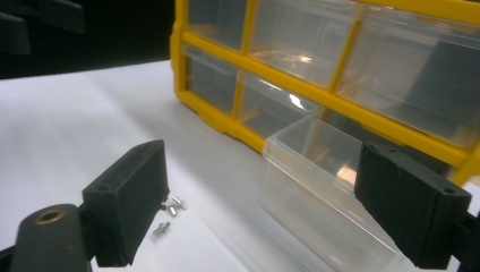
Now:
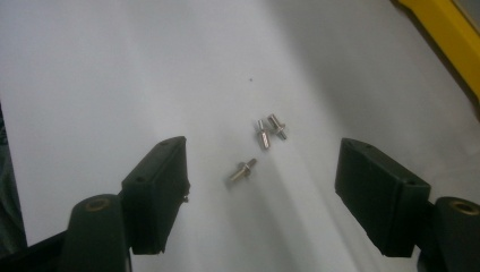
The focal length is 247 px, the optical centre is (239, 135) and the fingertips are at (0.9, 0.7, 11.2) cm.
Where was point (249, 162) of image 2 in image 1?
[165, 223]
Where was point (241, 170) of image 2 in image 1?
[161, 227]
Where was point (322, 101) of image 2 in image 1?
[203, 186]
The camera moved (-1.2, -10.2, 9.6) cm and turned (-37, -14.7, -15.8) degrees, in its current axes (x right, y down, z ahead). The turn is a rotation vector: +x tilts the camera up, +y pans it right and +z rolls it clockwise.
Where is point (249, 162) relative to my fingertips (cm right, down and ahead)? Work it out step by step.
Match in image 1: (165, 223)
Lens distortion: small
Corrected for the turn = (165, 223) rotated by (37, 14.7, 15.8) degrees = (234, 44)
Parallax in y = 44 - 162 = -118 px
Pixels from centre = 44 - 135 = -91 px
Depth = (focal length · move down - pixels from centre · move ahead) / parallax = (247 · (-10.2) - (-91) · 9.6) / (-118) = (-2519.4 - (-873.6)) / (-118) = -1645.8 / (-118) = 13.9 cm
Right of the camera = (x - centre x) · depth / focal length = (249 - 239) · 13.9 / 247 = 0.6 cm
Down from the camera = (y - centre y) · depth / focal length = (162 - 135) · 13.9 / 247 = 1.5 cm
Offset = (right, down, depth) - fingertips = (0.6, 1.5, 13.9) - (0.9, 0.7, 11.2) = (-0.3, 0.8, 2.7) cm
Between the fingers? no
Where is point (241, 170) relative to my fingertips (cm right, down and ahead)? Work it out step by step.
Match in image 1: (161, 227)
Lens distortion: small
Corrected for the turn = (161, 227) rotated by (37, 14.7, 15.8) degrees = (230, 47)
Parallax in y = 47 - 170 = -123 px
Pixels from centre = 47 - 135 = -88 px
Depth = (focal length · move down - pixels from centre · move ahead) / parallax = (247 · (-10.2) - (-88) · 9.6) / (-123) = (-2519.4 - (-844.8)) / (-123) = -1674.6 / (-123) = 13.6 cm
Right of the camera = (x - centre x) · depth / focal length = (241 - 239) · 13.6 / 247 = 0.1 cm
Down from the camera = (y - centre y) · depth / focal length = (170 - 135) · 13.6 / 247 = 1.9 cm
Offset = (right, down, depth) - fingertips = (0.1, 1.9, 13.6) - (0.9, 0.7, 11.2) = (-0.8, 1.2, 2.4) cm
Between the fingers? no
